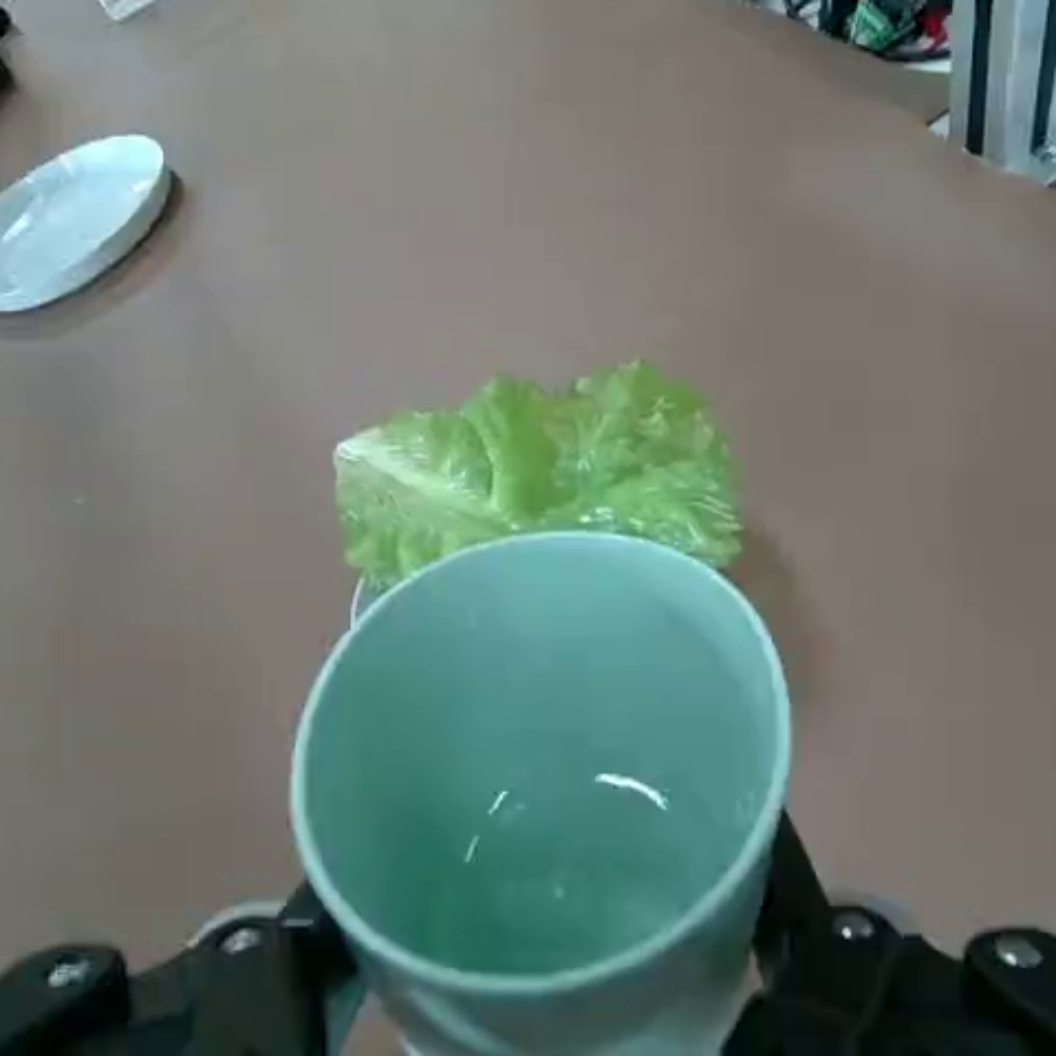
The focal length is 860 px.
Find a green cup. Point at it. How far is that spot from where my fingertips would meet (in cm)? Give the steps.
Where the fingertips would meet: at (577, 829), depth ≈ 15.6 cm
Green cup: at (541, 752), depth ≈ 16.7 cm
Ahead = object depth - fingertip depth = 16.7 - 15.6 = 1.1 cm
Right of the fingertips ≈ -0.8 cm
Down from the fingertips ≈ -1.1 cm
Straight-line distance = √(ahead² + right² + down²) = √(1.1² + (-0.8)² + (-1.1)²) = 1.7 cm
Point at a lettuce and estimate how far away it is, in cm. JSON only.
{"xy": [625, 455], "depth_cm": 30.6}
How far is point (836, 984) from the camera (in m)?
0.09
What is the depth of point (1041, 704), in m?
0.28
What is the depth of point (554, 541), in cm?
14.2
